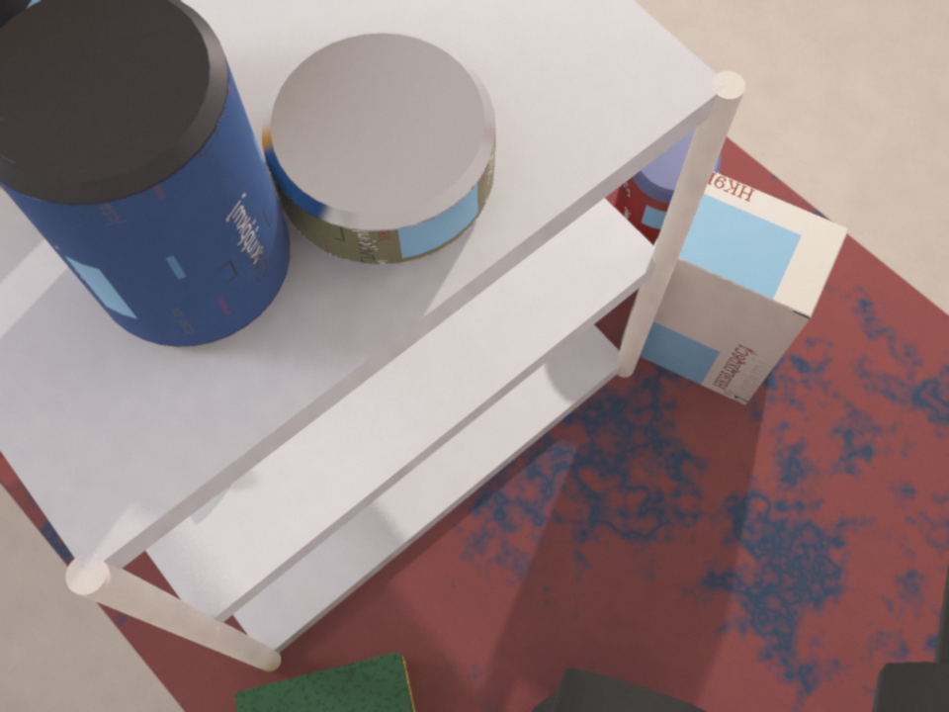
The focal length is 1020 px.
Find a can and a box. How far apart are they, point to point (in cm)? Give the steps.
Can: at (140, 165), depth ≈ 27.2 cm
Box: at (740, 288), depth ≈ 57.0 cm
Difference across the image ≈ 23.9 cm
Depth difference = 57.0 − 27.2 = 29.8 cm
Distance = √(difference across the image² + depth difference²) = √(23.9² + 29.8²) = 38.2 cm
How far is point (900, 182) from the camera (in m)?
1.521
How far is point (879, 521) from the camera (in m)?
0.671
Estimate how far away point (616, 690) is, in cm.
49.5
